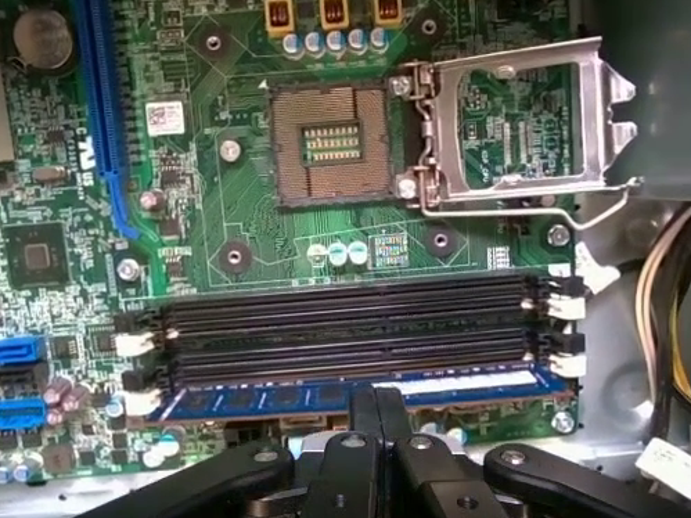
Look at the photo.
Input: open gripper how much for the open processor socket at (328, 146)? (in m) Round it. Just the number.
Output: 0.04
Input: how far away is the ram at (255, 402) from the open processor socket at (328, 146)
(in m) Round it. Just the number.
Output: 0.09
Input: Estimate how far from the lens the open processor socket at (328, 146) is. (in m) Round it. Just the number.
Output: 0.19
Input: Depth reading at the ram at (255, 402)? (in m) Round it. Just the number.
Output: 0.19
